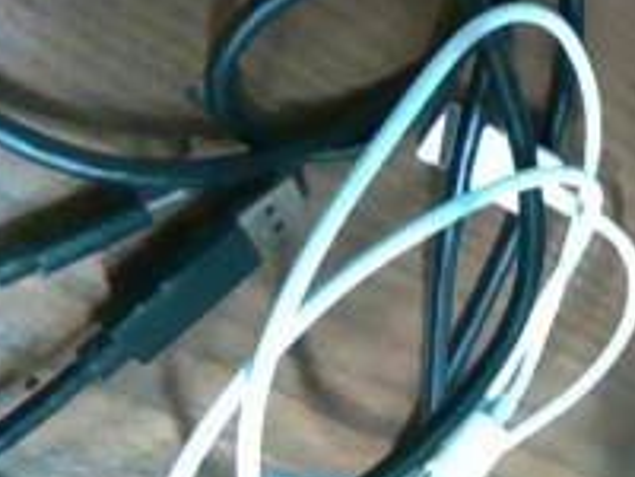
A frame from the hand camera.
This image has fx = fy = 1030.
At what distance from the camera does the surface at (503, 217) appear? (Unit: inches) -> 8.5 in or so.
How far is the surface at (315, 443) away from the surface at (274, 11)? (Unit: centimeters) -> Around 8.7 cm, point to point.
